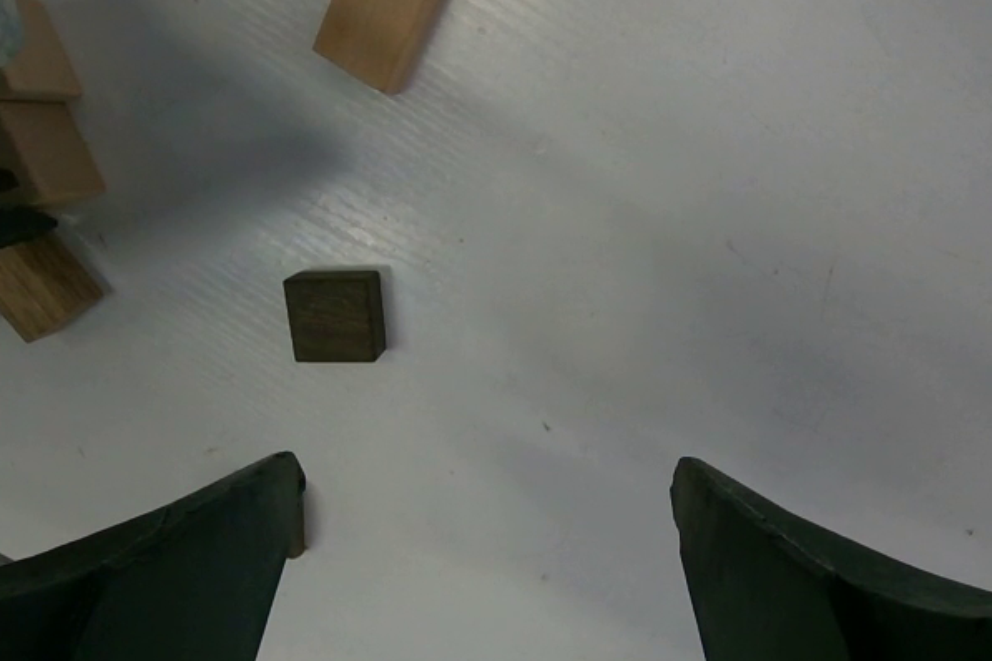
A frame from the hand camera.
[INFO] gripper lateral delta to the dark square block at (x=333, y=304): 55 millimetres left.
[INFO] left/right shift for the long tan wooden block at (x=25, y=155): 146 millimetres left.
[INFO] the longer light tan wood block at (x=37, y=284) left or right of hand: Left.
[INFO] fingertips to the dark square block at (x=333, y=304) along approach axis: 83 millimetres.
